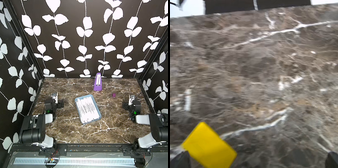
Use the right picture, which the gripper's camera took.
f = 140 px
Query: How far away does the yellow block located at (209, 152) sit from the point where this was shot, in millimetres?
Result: Its depth is about 150 mm.
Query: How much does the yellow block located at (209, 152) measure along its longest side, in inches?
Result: Roughly 2 in at its longest.
